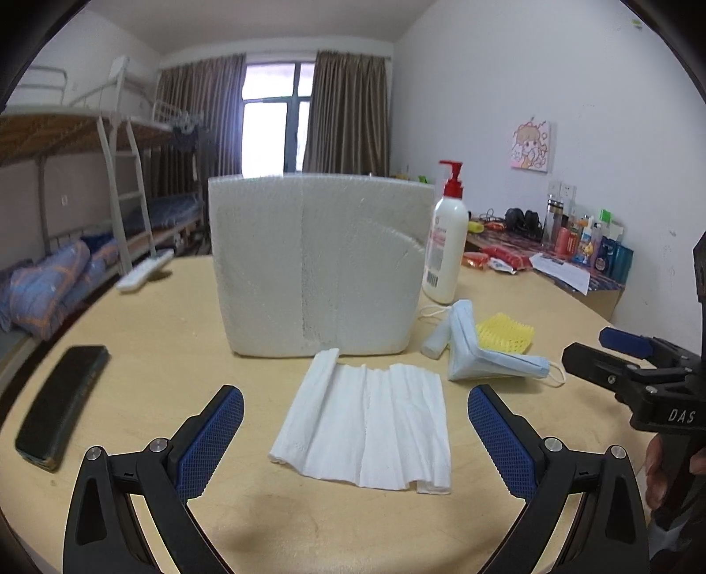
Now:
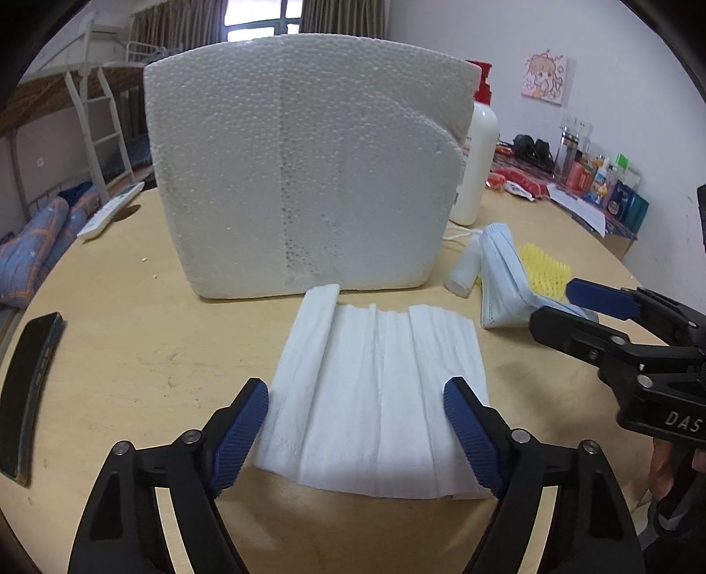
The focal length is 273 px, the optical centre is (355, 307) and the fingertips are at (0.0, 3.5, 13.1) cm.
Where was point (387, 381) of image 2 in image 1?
[371, 412]
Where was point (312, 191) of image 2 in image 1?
[322, 284]
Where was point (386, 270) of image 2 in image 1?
[373, 340]
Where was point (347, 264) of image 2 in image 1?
[345, 335]
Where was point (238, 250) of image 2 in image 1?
[269, 321]
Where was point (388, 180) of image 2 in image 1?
[372, 277]
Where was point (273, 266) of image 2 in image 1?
[293, 334]
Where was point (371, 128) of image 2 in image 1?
[360, 241]
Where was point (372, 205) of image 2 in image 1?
[361, 294]
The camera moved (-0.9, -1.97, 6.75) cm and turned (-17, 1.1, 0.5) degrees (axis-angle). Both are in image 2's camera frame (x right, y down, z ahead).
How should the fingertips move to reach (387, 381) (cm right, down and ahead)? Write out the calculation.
Same point in image 1: (371, 412)
Lens distortion: too large to triangulate
Depth ≈ 14.1 cm
Right of the camera = (x - centre x) · depth / focal length = (387 - 355) · 14.1 / 273 = 1.7 cm
Down from the camera = (y - centre y) · depth / focal length = (381 - 307) · 14.1 / 273 = 3.8 cm
Offset = (right, down, depth) - fingertips = (1.7, 3.8, 14.1) - (0.0, 3.5, 13.1) = (1.7, 0.3, 1.0) cm
Would closing now pinch that exact spot? maybe
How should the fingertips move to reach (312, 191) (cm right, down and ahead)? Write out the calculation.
Same point in image 1: (322, 284)
Lens distortion: small
Corrected for the turn = (322, 284) rotated by (17, -1.1, -0.5) degrees = (313, 198)
Parallax in y = 198 - 191 = 7 px, too small to triangulate
Depth ≈ 13.2 cm
Right of the camera ≈ -2.2 cm
Down from the camera ≈ -6.1 cm
Offset = (right, down, depth) - fingertips = (-2.2, -6.1, 13.2) - (0.0, 3.5, 13.1) = (-2.2, -9.6, 0.1) cm
Would closing now pinch that exact spot? no
